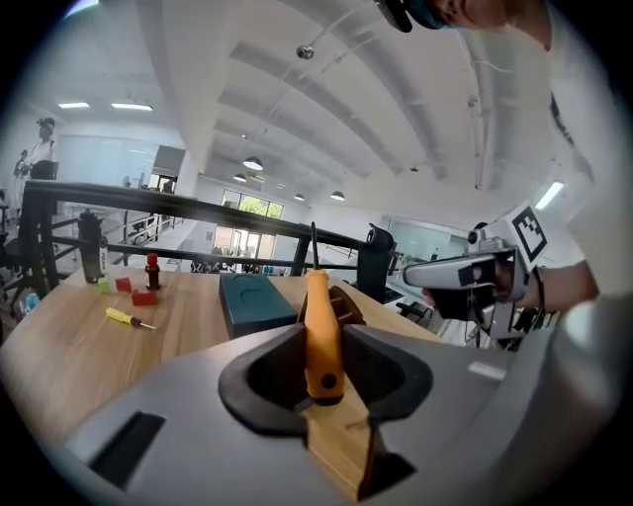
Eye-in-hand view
(1) Distance to the spot at (295, 210) exceeds distance to the spot at (265, 354) by how much?
(1) 7.3 feet (2) 39.5 feet (3) 22.5 feet (4) 12.8 feet
Solution: (3) 22.5 feet
(2) Quick one: depth of the spot at (441, 170)?
(1) 6.1 feet (2) 33.8 feet (3) 10.8 feet (4) 19.1 feet
Solution: (3) 10.8 feet
(3) What's the camera depth reading for the spot at (339, 132)?
(1) 11.1 feet (2) 24.0 feet (3) 5.1 feet (4) 51.9 feet
Solution: (1) 11.1 feet
(4) Determine whether the spot at (366, 136) or the spot at (411, 126) is closer to the camera.
(1) the spot at (366, 136) (2) the spot at (411, 126)
Solution: (2) the spot at (411, 126)
(5) For this image, determine the depth of the spot at (396, 121).
(1) 8.0 feet (2) 53.0 feet (3) 28.2 feet (4) 15.0 feet
Solution: (1) 8.0 feet
